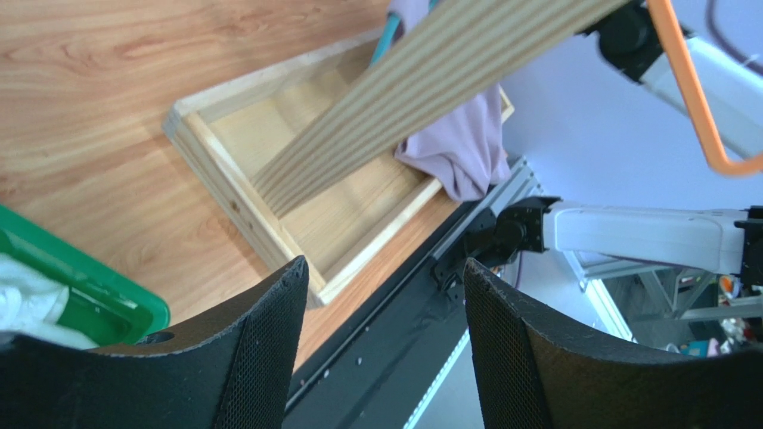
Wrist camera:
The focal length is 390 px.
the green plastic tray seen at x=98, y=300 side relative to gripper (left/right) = Left.
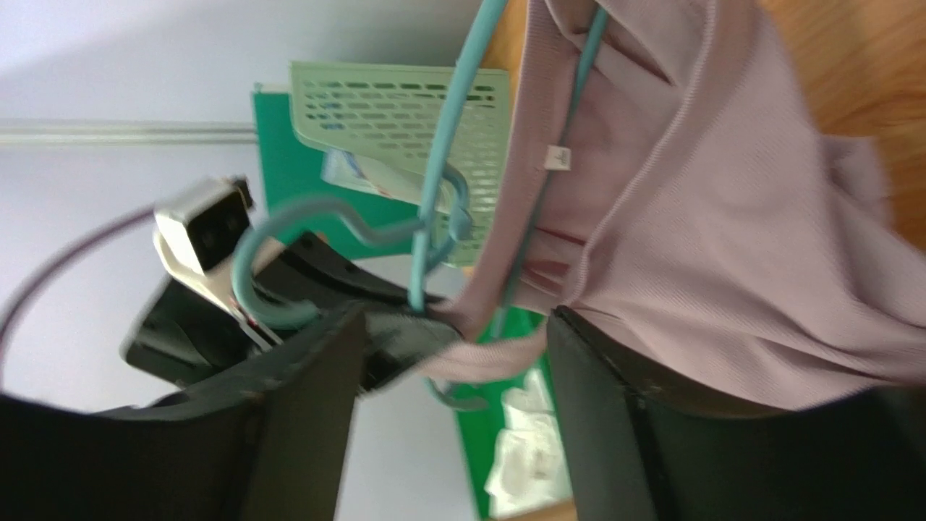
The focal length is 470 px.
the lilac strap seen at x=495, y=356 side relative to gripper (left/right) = Right.
